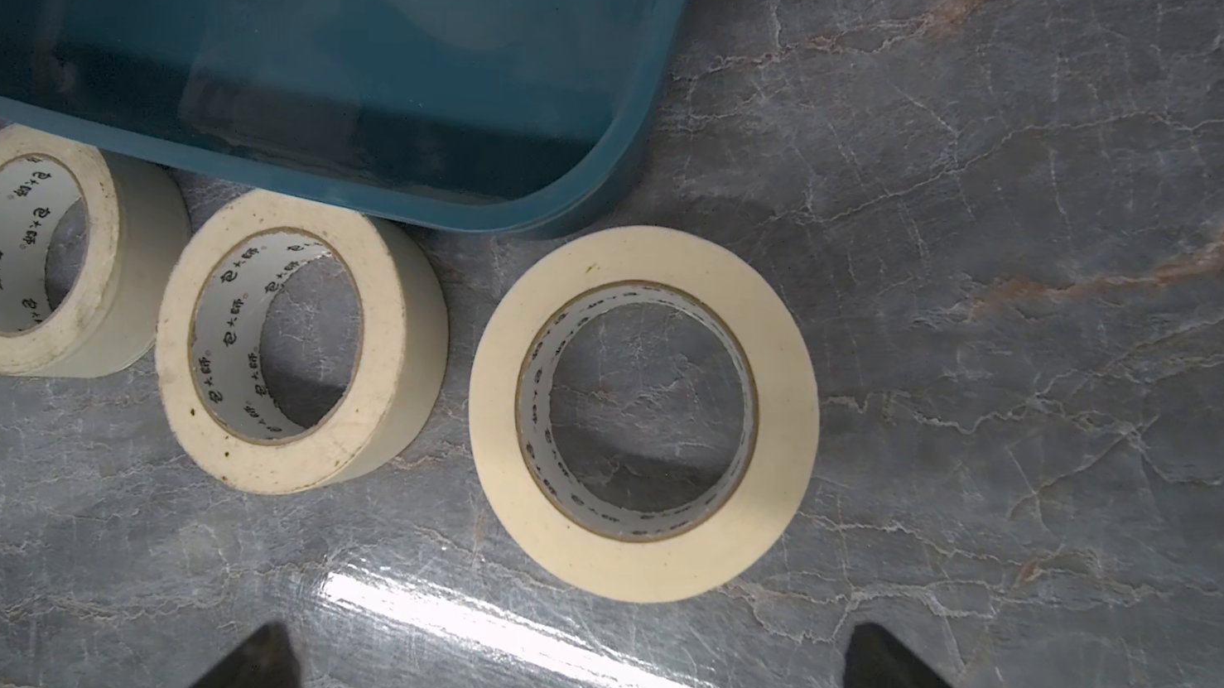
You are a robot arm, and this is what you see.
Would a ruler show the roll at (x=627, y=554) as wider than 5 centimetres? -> yes
